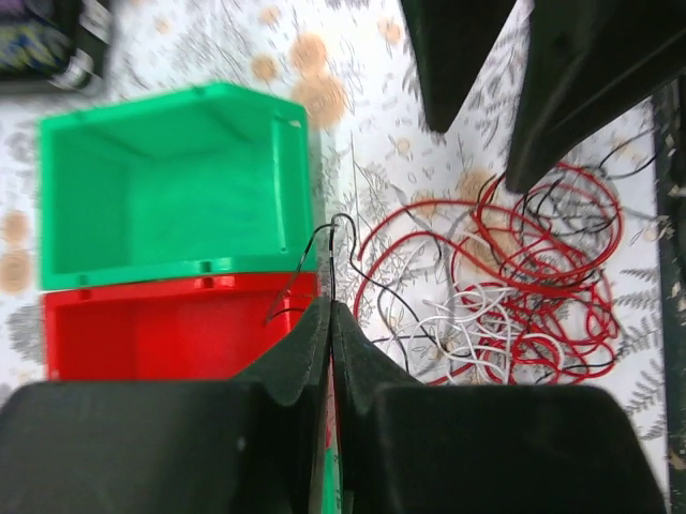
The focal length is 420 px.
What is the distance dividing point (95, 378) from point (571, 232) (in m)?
0.354

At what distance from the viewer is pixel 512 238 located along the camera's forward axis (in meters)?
0.295

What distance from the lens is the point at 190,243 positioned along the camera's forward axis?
0.342 meters

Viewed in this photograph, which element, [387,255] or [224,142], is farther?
[224,142]

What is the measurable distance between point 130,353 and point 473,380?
267mm

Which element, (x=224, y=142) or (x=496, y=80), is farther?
(x=224, y=142)

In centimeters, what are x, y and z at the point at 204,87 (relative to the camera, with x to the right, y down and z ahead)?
(-8.2, -11.0, 26.4)

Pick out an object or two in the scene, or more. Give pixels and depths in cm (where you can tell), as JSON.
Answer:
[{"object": "red bin", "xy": [161, 328], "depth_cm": 34.2}, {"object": "thin dark strand", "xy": [331, 231]}, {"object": "green bin", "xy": [161, 182], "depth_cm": 35.1}]

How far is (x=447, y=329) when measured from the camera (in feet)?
0.988

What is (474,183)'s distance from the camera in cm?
30.3

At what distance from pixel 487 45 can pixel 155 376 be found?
12.80 inches

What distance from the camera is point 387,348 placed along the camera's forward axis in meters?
0.309

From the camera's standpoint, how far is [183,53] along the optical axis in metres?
0.358

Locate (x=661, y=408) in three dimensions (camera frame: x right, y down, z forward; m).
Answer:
(0.214, 0.097, 0.271)

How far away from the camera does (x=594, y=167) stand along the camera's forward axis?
28.8 cm

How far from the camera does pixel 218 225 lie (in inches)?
13.31

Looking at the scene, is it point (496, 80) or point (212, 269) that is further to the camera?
point (496, 80)

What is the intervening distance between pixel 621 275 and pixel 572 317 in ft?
0.138
